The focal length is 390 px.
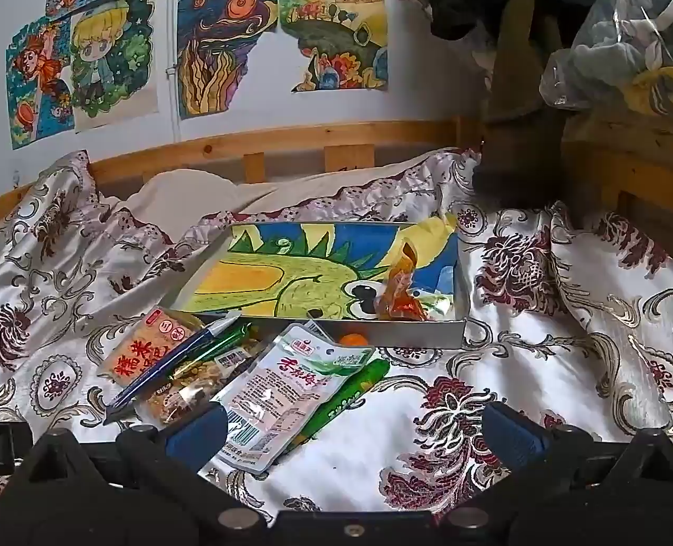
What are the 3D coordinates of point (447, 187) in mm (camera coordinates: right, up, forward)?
(194, 153, 666)

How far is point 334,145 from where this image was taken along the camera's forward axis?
909 millimetres

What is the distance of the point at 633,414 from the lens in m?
0.206

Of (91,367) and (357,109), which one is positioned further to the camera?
(357,109)

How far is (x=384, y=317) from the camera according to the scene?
410 millimetres

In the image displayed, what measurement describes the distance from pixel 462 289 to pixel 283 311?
0.216 metres

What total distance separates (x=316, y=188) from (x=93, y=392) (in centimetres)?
62.0

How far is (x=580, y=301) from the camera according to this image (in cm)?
32.8

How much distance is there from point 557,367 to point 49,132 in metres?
1.247

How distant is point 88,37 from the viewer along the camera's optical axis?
2.499 feet

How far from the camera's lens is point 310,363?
1.167 feet

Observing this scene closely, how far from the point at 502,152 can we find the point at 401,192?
0.261 m

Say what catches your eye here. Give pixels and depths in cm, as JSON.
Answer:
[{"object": "white pouch", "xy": [287, 395], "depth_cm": 32.0}, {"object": "orange-red wrapped snack", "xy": [400, 293], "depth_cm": 38.8}, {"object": "shallow tray", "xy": [419, 335], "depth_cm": 38.5}]

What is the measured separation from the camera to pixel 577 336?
336mm

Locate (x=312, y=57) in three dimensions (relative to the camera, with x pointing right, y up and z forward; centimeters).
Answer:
(-6.6, 54.1, 87.7)

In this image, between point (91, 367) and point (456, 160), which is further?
point (456, 160)

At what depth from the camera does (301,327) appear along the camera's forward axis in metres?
0.387

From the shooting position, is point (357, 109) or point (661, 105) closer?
point (661, 105)
